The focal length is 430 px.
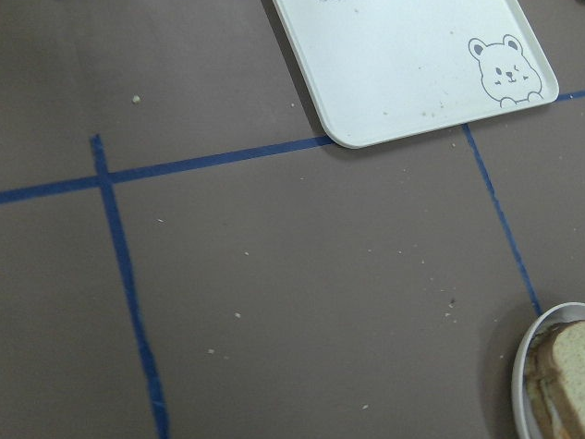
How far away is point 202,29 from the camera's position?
1.355 ft

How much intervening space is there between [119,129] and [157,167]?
0.043 m

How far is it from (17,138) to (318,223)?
254mm

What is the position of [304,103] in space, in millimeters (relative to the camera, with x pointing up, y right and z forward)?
(117, 12, 431)

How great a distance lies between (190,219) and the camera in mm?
359

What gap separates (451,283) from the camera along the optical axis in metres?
0.441

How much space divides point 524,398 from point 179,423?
326 millimetres

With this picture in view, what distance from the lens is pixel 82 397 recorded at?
297 mm

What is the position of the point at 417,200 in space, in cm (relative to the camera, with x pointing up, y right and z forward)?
(2.0, 13.2, 45.3)

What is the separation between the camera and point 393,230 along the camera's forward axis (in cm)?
43.2

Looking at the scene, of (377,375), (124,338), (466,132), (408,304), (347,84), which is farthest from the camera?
(466,132)

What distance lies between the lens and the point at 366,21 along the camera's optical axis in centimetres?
49.4

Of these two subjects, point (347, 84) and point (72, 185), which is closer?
point (72, 185)

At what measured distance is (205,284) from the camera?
1.146 feet

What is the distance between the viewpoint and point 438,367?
0.409 m

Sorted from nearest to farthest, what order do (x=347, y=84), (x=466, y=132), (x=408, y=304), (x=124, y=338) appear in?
(x=124, y=338), (x=408, y=304), (x=347, y=84), (x=466, y=132)

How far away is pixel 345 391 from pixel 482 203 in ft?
0.871

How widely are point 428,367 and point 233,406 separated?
0.620 ft

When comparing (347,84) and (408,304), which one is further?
(347,84)

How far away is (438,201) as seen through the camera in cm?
46.3

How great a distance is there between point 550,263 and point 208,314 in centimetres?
40.2

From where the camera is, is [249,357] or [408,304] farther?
[408,304]

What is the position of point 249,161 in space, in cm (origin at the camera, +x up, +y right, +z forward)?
(5.3, -3.9, 39.3)
